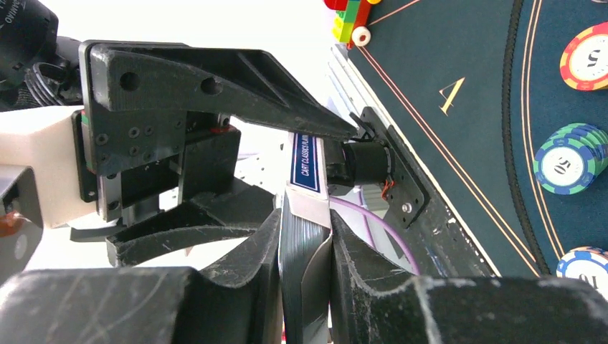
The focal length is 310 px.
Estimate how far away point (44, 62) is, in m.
0.170
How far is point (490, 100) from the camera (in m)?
0.290
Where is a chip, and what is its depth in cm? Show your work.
Position in the image: (583, 62)
Opposite edges: (583, 31), (583, 90)
Apparent size = 90 - 31 = 59 px
Physical size: about 3.8 cm
Distance from the camera = focal length * physical size / apparent size = 310 * 3.8 / 59 = 20.0 cm
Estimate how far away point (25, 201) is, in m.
0.130
